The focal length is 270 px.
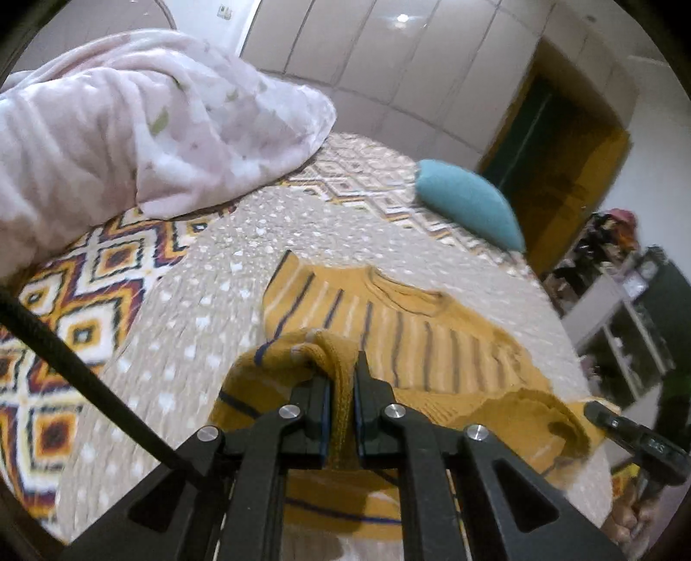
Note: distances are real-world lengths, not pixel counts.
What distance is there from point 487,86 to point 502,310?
1.92 metres

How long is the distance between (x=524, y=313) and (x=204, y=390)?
64.0 cm

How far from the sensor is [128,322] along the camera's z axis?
0.21m

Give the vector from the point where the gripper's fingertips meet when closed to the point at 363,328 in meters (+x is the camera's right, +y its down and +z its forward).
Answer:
(0.023, 0.008, 0.161)

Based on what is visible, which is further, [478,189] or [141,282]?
[478,189]

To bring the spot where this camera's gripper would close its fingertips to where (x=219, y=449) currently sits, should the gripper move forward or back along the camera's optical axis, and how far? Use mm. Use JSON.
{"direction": "back", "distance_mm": 70}

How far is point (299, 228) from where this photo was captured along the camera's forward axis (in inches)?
17.27

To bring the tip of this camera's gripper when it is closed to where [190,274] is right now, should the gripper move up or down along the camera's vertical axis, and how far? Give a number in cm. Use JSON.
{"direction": "up", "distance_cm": 5.3}

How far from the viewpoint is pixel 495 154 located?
228.2 centimetres

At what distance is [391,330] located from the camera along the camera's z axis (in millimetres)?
302

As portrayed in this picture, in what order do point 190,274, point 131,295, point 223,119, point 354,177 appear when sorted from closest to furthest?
1. point 131,295
2. point 190,274
3. point 223,119
4. point 354,177

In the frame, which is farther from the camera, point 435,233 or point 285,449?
point 435,233

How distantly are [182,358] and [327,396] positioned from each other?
0.19m

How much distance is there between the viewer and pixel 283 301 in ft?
0.93

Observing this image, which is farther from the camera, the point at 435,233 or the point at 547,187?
the point at 547,187

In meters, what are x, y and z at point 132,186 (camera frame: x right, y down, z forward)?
(-0.332, -0.163, 0.298)

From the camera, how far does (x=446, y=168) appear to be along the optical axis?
805 millimetres

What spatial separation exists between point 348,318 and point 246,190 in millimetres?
327

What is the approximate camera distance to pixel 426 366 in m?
0.28

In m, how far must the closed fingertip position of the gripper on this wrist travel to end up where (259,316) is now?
0.18

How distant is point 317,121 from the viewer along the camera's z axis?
664mm

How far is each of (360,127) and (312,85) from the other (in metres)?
0.50

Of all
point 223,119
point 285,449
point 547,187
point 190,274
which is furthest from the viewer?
point 547,187

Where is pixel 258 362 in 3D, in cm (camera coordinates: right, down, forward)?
(-3.7, 3.2, 10.8)

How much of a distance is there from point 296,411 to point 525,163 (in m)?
3.48

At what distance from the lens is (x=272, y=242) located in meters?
0.38

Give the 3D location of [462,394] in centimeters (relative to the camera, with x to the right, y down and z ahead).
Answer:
(13.3, 11.6, 26.0)
